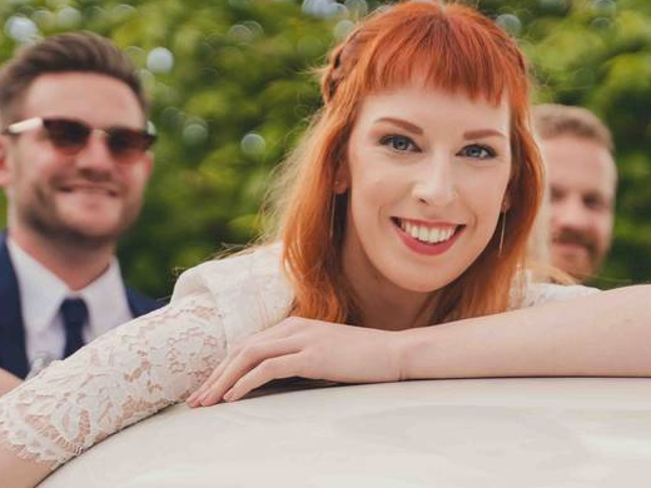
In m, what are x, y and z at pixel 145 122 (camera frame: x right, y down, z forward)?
(-0.68, -0.46, 4.43)

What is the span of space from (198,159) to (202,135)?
141 mm

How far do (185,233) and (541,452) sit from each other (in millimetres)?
4827

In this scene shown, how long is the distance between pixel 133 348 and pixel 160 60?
4305 millimetres

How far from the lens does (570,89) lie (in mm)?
5008

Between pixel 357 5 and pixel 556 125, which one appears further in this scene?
pixel 357 5

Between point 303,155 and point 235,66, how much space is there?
12.4ft

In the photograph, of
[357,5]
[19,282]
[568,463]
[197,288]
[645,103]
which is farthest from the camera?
[357,5]

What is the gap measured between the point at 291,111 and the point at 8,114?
6.34 feet

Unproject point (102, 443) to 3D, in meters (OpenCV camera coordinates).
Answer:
(-0.32, 0.28, 1.65)

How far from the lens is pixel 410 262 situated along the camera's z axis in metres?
2.07

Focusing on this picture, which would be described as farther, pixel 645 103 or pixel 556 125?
pixel 645 103

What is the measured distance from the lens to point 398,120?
209 cm

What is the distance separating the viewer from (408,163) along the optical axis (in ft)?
6.87

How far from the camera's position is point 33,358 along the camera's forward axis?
360cm

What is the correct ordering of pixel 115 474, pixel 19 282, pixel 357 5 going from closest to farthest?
pixel 115 474
pixel 19 282
pixel 357 5

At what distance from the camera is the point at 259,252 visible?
2.32 metres

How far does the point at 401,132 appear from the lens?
2.10 metres

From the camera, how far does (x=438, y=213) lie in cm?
205

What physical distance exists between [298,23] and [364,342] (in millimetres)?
4516

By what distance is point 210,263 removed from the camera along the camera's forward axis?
2115mm

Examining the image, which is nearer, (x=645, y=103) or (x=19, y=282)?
(x=19, y=282)

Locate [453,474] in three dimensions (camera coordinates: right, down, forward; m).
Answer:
(0.14, 0.25, 1.26)
